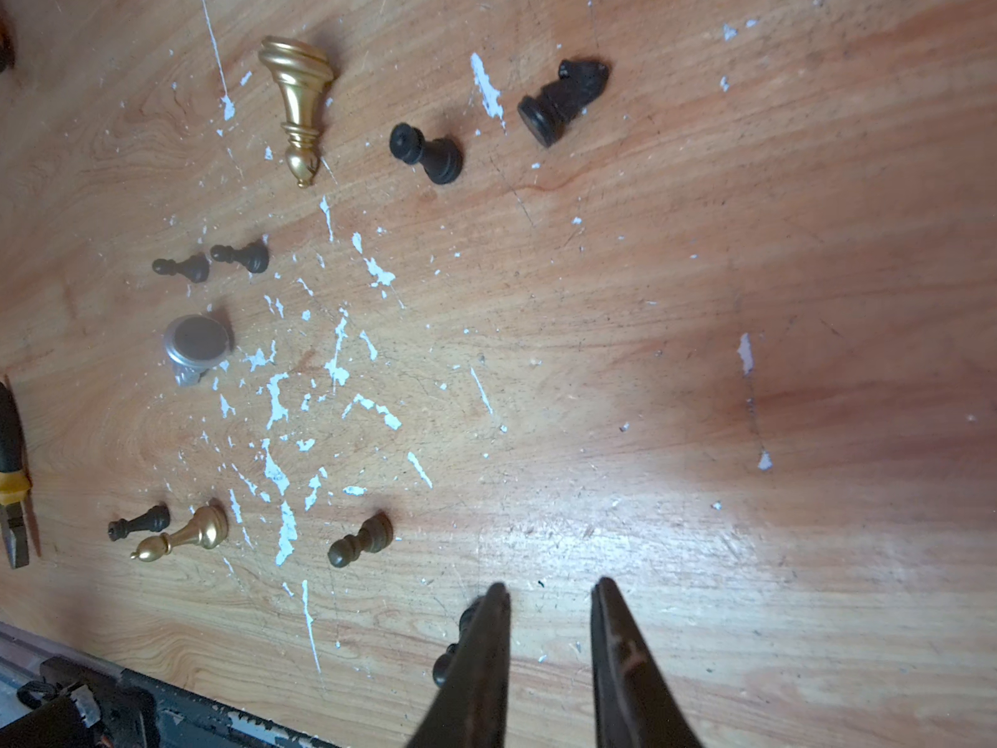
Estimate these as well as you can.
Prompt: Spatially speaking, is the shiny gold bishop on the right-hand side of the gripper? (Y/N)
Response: N

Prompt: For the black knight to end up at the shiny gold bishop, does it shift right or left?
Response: left

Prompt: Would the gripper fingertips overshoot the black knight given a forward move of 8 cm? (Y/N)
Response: N

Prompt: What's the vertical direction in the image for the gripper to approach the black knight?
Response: up

